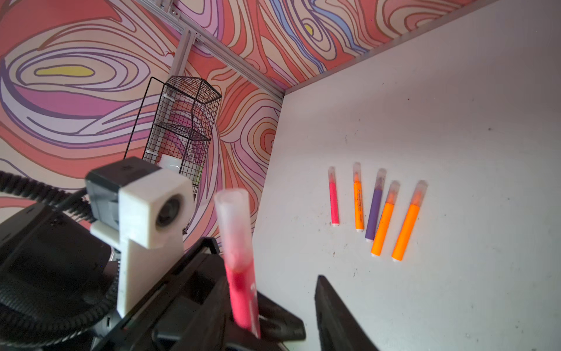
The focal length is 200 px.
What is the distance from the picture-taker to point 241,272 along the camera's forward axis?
0.098 metres

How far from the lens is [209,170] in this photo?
666 millimetres

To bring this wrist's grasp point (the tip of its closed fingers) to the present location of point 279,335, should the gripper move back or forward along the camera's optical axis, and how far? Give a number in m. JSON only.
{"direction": "forward", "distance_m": 0.033}

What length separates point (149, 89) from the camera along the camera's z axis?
55.3 cm

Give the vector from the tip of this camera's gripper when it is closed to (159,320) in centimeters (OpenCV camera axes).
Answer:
(-6.3, 2.9, 2.1)

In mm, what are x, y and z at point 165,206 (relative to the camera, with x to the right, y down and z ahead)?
(-55, 16, 105)

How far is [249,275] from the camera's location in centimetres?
10.1

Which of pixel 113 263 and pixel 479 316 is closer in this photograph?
pixel 113 263

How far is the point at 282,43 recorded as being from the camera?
0.592 metres

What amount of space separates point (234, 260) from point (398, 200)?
1.240 feet

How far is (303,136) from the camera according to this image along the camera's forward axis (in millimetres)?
628

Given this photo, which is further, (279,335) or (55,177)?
(55,177)

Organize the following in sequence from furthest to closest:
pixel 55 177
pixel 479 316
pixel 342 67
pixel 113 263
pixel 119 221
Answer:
pixel 342 67, pixel 55 177, pixel 479 316, pixel 113 263, pixel 119 221

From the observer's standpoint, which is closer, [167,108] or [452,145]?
[452,145]

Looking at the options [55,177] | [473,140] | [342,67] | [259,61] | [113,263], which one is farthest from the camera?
[259,61]

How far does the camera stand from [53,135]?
447 mm

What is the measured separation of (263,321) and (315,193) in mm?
417

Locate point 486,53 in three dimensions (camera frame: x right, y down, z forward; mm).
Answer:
(360, -188, 326)

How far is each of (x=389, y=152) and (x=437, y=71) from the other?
0.162 meters

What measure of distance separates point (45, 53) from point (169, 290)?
24.41 inches

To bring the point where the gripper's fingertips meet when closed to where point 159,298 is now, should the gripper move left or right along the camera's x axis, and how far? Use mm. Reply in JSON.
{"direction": "left", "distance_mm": 69}

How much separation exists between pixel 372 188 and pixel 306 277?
0.253m

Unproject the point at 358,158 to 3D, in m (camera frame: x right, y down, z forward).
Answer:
(0.207, -0.034, 0.454)

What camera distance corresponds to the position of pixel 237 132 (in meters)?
0.722

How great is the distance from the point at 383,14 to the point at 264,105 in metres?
0.448

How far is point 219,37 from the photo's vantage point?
0.632 metres

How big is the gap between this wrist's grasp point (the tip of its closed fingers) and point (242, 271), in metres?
0.014
